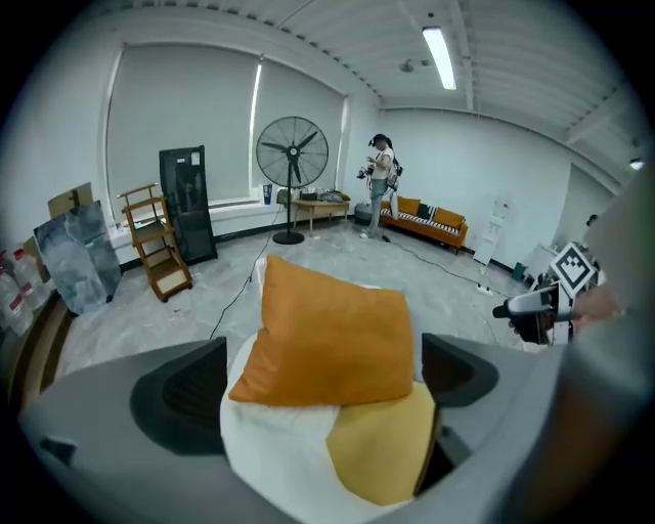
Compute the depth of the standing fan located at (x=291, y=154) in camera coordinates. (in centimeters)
about 140.3 centimeters
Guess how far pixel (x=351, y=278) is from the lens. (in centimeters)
about 133.5 centimeters
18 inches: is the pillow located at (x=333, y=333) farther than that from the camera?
no
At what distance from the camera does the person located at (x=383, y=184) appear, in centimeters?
about 194.6 centimeters
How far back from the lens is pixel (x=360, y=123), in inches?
about 96.8 inches
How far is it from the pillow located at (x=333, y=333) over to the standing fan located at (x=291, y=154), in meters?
about 1.748 meters
